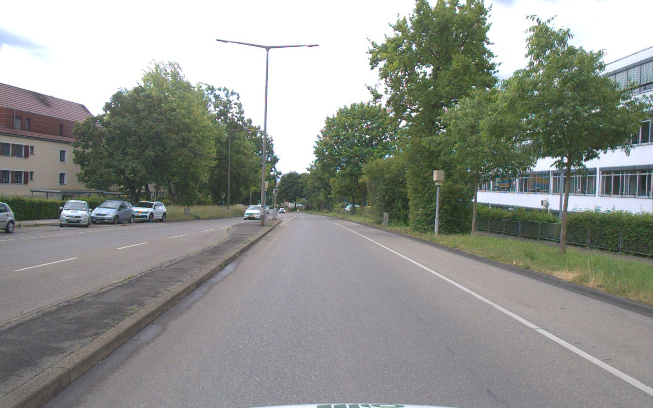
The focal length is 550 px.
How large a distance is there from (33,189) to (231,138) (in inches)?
1007

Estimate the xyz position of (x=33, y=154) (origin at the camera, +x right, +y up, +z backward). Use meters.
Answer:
(-34.37, 5.08, -63.25)

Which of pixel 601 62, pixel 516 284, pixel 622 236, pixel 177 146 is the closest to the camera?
pixel 516 284

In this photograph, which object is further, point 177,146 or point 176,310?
point 177,146

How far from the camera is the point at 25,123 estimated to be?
62121 millimetres

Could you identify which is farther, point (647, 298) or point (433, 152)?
point (433, 152)

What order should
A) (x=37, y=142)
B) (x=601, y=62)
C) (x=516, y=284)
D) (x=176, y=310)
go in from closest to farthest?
(x=176, y=310) → (x=516, y=284) → (x=601, y=62) → (x=37, y=142)

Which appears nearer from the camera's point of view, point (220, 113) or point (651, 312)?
point (651, 312)

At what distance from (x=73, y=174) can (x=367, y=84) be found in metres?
52.3

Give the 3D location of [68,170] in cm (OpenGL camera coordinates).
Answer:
(-3347, 368, -6974)

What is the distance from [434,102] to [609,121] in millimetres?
13895

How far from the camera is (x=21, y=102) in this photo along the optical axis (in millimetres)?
66938

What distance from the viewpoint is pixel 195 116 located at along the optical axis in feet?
194

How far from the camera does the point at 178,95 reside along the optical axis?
5893 centimetres

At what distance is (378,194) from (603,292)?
1223 inches

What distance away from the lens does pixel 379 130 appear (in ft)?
215

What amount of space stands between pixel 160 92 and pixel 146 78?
193 inches

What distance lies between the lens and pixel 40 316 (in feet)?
22.4

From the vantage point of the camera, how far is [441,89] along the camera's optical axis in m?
27.5

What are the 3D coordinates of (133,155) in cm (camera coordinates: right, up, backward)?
(-1665, 358, -4620)

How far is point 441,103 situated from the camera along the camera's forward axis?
28989mm

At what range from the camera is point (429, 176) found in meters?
28.3

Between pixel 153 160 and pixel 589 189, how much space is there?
38434 millimetres
